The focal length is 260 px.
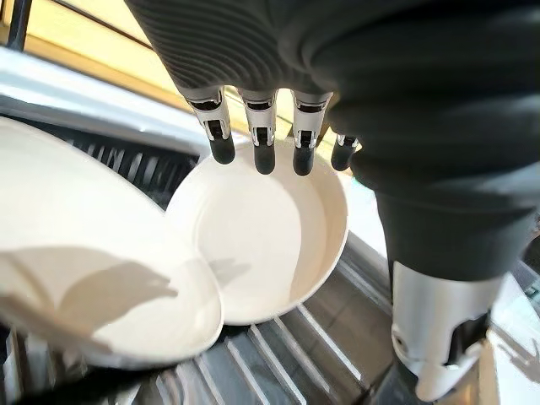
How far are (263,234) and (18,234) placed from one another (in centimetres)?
21.0

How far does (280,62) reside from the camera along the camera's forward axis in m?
0.079

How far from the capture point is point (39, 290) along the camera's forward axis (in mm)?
137

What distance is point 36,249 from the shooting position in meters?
0.160

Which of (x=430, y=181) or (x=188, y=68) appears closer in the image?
(x=430, y=181)

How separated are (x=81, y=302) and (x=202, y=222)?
0.192 meters

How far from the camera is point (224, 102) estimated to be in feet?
0.420

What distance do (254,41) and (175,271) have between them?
0.242 metres

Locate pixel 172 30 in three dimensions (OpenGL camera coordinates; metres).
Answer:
(-0.027, 0.048, -0.070)

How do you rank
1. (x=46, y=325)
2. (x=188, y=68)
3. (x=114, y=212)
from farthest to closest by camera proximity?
(x=114, y=212)
(x=46, y=325)
(x=188, y=68)

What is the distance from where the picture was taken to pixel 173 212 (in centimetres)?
32.8

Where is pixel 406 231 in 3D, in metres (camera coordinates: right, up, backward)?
(0.035, -0.004, -0.070)

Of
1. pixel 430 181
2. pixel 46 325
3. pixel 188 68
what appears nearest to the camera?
pixel 430 181

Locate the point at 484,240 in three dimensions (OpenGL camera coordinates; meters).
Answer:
(0.049, -0.006, -0.063)

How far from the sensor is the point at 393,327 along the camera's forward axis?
85mm

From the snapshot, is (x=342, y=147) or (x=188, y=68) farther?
(x=342, y=147)

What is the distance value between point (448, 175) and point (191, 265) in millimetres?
265

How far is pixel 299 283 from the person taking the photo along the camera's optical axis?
275 mm

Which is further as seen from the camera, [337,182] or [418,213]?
[337,182]

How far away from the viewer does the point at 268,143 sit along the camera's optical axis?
0.522 feet

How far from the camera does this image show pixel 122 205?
10.70 inches

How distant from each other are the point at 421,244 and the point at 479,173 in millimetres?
22

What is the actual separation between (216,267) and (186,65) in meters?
0.254
